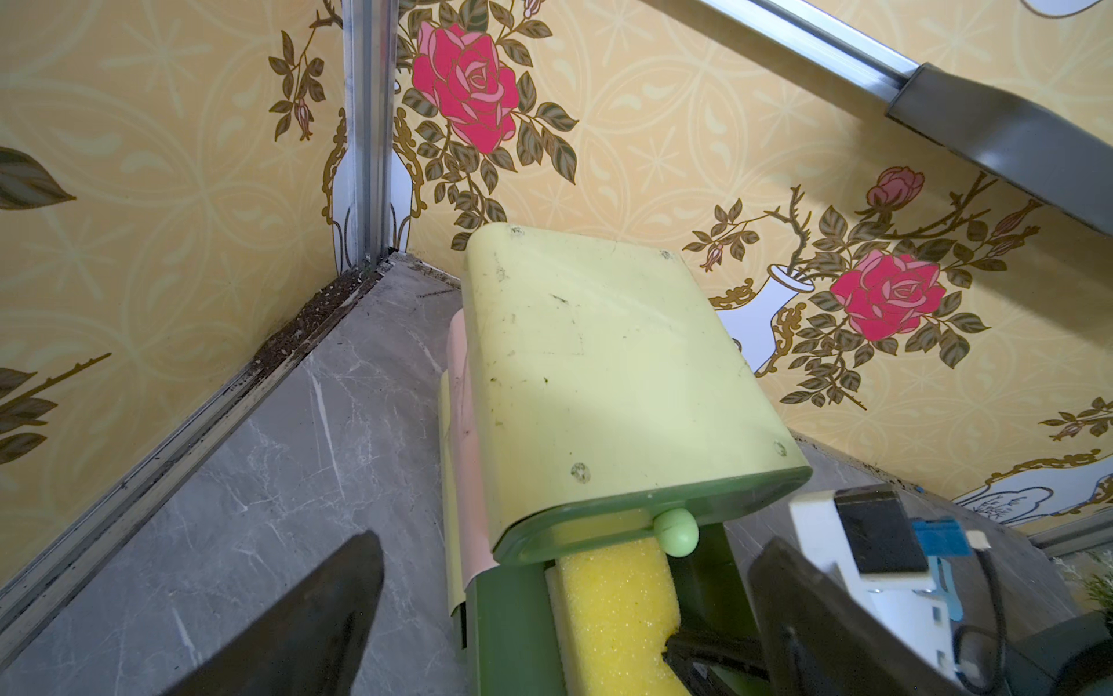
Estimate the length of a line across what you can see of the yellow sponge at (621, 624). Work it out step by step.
Actual size ≈ 7.7 cm
Edges: (560, 636), (679, 614)
Size in the image = √((679 − 560)² + (636 − 614)²) = 121 px
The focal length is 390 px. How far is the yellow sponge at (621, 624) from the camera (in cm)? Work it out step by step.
Distance = focal length × actual size ÷ size in the image = 390 × 7.7 ÷ 121 = 24.8 cm
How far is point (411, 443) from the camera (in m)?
0.394
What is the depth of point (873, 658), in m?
0.061
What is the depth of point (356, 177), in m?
0.489
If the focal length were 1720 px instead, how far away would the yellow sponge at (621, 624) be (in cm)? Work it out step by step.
Distance = focal length × actual size ÷ size in the image = 1720 × 7.7 ÷ 121 = 109.5 cm
